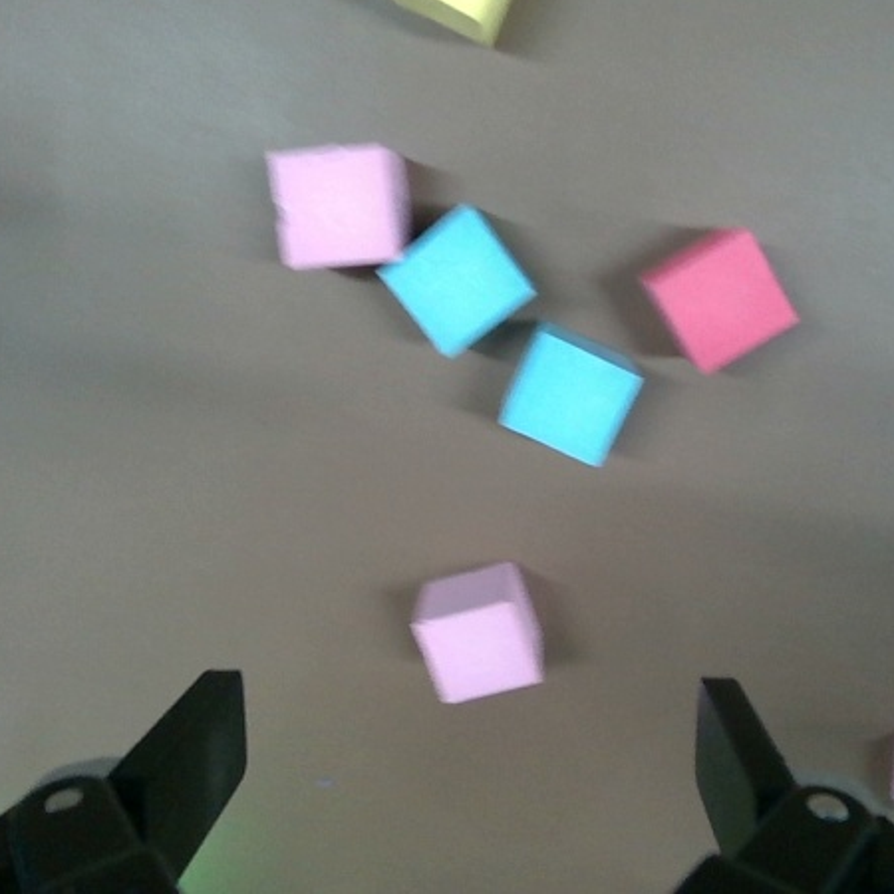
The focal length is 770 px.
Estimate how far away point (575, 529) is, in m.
0.523
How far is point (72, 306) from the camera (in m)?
0.492
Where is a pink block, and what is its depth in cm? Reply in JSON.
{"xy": [473, 632], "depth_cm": 48.0}
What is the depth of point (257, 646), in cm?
55.2
